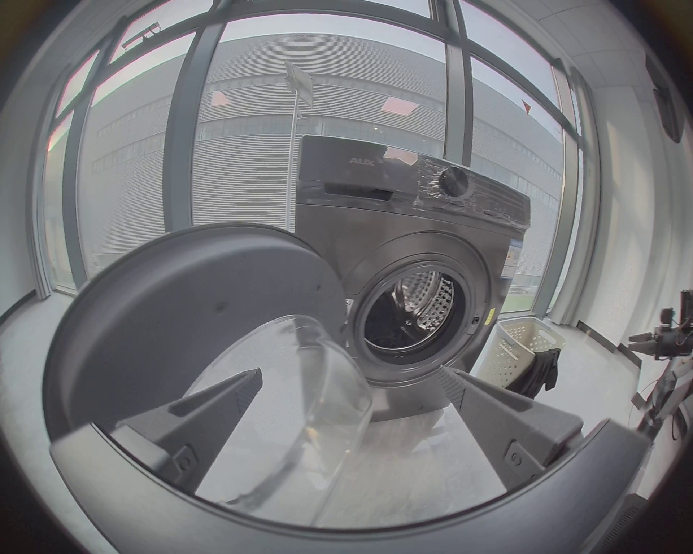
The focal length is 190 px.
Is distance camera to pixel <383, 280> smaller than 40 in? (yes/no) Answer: yes
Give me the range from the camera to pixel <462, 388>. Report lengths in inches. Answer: about 2.7 in
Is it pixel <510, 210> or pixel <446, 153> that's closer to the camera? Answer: pixel <510, 210>
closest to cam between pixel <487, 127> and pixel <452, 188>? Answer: pixel <452, 188>
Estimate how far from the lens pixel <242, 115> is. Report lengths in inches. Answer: about 28.0 in
